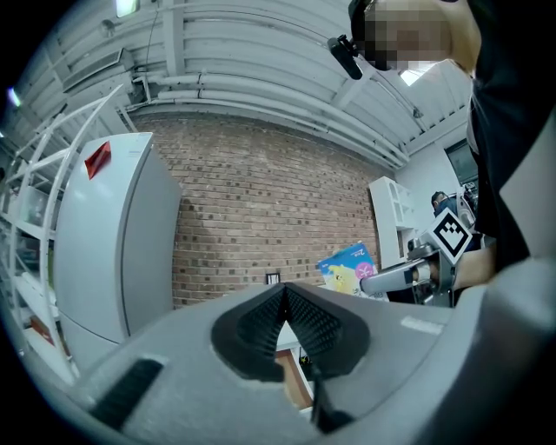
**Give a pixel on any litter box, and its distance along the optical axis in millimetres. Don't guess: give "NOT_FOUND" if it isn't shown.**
NOT_FOUND

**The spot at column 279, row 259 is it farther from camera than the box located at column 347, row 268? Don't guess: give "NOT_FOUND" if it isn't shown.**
yes

